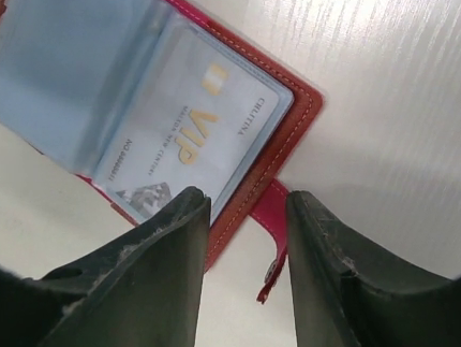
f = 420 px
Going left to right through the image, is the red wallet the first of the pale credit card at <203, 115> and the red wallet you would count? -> no
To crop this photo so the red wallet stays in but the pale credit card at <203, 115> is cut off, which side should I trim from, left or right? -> left
